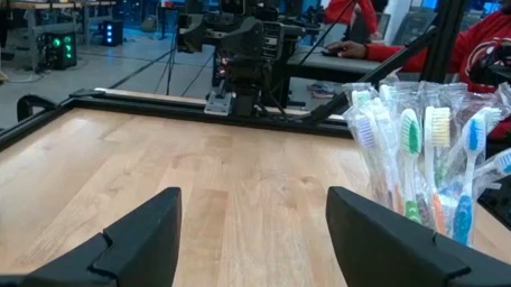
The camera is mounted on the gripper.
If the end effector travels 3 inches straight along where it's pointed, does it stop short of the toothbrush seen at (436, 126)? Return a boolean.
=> true
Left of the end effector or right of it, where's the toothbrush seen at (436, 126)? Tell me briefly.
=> right
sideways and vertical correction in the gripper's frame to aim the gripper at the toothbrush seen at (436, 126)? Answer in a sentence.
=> It's 6.0 inches to the right and 1.2 inches down in the gripper's frame.
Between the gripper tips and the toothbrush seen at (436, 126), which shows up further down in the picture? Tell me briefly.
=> In the picture, the gripper tips appear further down.
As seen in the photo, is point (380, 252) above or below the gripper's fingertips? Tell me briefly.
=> Point (380, 252) appears below the gripper's fingertips in the photo.
